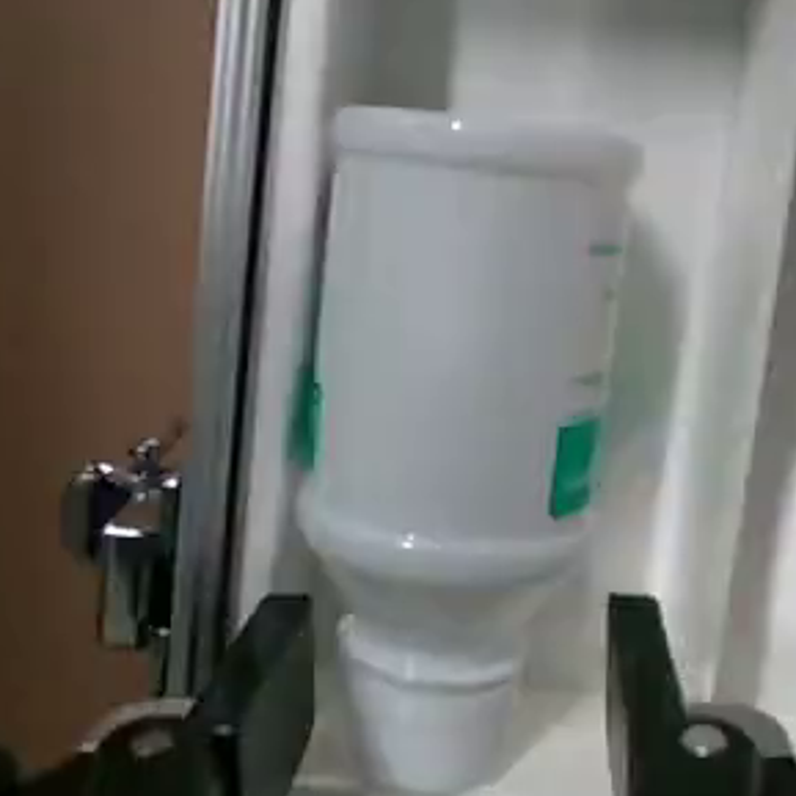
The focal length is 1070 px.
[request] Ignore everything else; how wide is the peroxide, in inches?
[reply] Somewhere near 1.7 inches.
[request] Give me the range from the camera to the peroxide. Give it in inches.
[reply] Roughly 5.6 inches.
